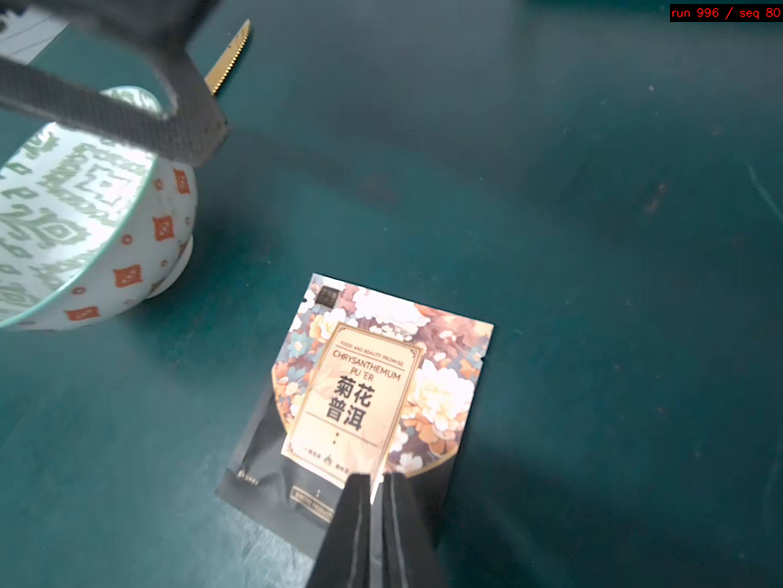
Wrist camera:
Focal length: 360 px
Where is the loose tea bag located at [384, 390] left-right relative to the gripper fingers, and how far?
6 millimetres right.
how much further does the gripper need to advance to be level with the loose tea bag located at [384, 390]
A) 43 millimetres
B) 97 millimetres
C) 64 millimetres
A
